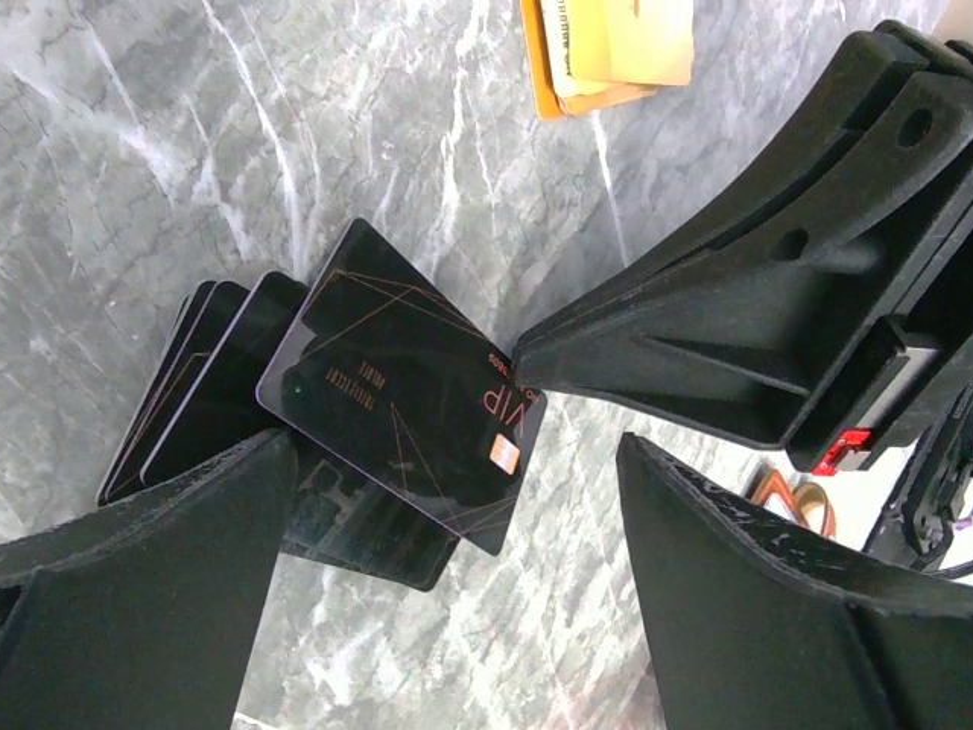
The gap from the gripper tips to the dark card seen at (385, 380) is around 2.5 centimetres.
